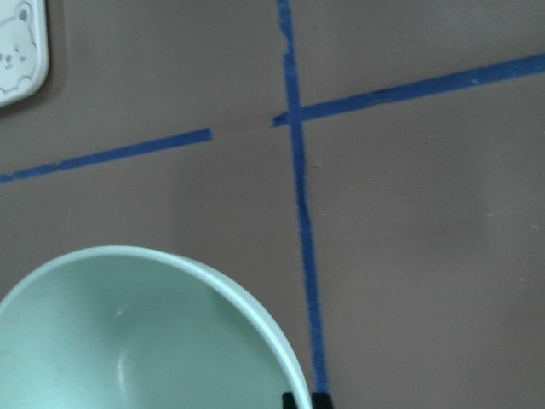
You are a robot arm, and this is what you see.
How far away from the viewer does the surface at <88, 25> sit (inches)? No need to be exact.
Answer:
16 inches
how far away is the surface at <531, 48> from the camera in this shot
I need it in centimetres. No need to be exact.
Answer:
22 centimetres
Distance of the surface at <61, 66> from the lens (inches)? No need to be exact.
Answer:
16 inches
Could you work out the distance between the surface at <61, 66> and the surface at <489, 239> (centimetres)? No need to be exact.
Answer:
43 centimetres
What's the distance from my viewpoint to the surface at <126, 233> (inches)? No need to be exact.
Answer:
15 inches
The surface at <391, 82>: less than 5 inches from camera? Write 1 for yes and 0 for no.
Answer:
0
